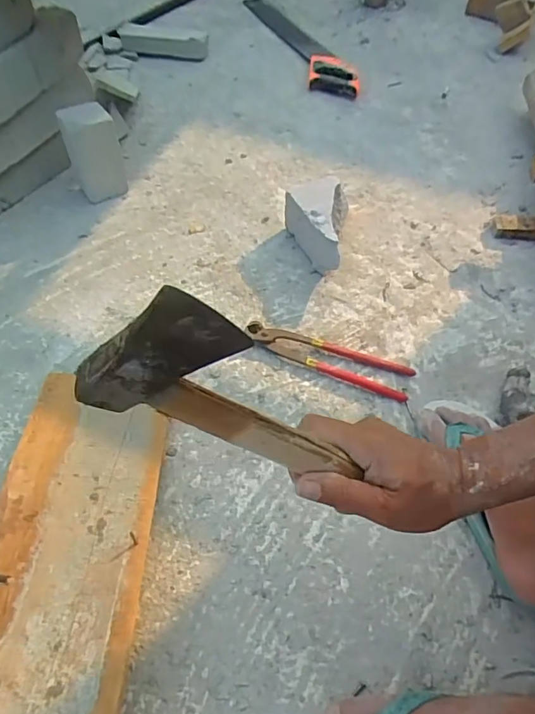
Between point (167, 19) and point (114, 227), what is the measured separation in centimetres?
65.5

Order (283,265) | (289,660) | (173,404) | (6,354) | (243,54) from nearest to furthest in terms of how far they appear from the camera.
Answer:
(173,404), (289,660), (6,354), (283,265), (243,54)

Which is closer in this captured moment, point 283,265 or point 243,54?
point 283,265

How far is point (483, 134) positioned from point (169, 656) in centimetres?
108.3

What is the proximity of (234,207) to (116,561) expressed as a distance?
0.625 m

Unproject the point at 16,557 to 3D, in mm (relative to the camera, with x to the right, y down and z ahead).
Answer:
(-240, 192, 466)

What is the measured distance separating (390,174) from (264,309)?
41.8cm

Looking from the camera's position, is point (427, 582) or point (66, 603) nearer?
point (66, 603)

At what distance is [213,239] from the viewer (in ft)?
2.786

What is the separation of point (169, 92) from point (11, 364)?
2.317ft

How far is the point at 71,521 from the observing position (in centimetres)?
50.4

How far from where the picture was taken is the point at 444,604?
1.746 feet

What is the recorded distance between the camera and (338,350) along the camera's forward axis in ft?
2.338

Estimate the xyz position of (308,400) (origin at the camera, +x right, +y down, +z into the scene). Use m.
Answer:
(0.055, 0.060, 0.678)

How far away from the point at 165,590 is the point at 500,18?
1.482 meters

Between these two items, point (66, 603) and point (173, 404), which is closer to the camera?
point (173, 404)

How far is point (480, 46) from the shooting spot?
1.269m

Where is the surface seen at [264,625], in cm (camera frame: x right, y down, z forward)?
(-0.3, 28.3, 51.5)

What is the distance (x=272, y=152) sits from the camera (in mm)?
984

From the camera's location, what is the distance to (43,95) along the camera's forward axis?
32.00 inches

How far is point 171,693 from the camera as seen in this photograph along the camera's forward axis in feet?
1.563

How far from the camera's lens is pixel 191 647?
49.9cm

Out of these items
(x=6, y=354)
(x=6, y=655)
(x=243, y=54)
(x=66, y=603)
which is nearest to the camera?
(x=6, y=655)
